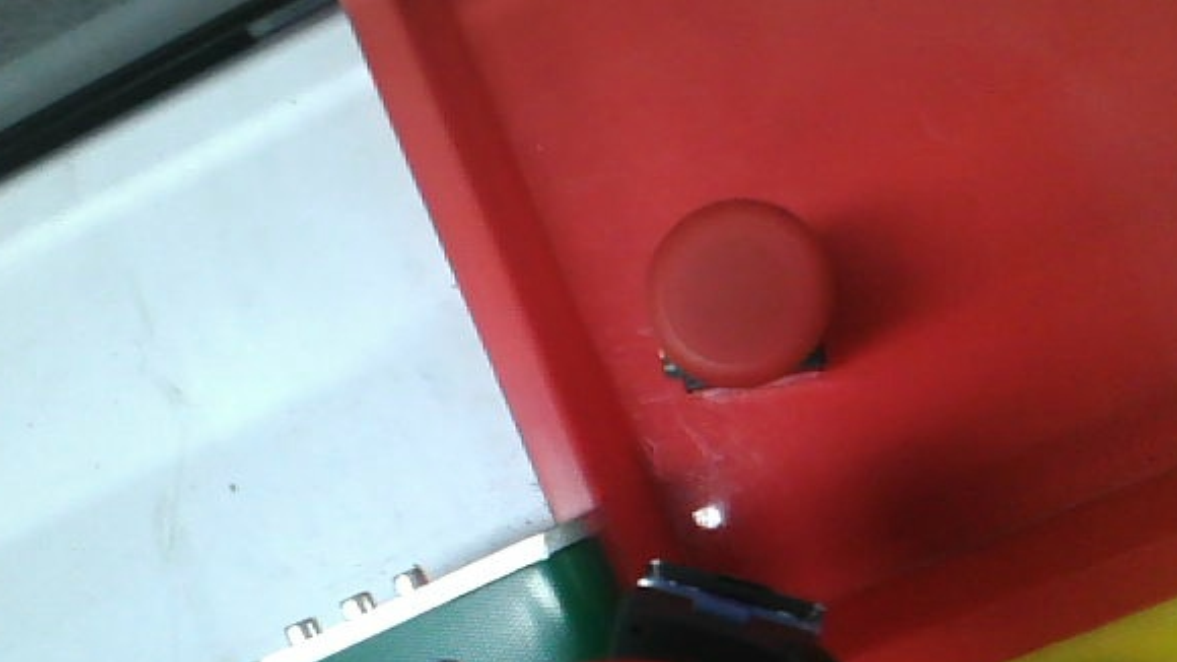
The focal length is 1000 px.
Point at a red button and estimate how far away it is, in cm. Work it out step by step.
Pixel: (739, 283)
Endpoints: (726, 201), (757, 385)
Span in the image = √((757 - 726)² + (385 - 201)²) = 187 px
Actual span ≈ 3.8 cm
Depth = focal length · actual span / span in the image = 1000 · 3.8 / 187 = 20.3 cm
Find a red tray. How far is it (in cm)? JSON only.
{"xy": [1023, 455], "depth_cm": 26.2}
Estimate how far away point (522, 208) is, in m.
0.277
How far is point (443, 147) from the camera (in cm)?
26.0
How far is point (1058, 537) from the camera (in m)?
0.249
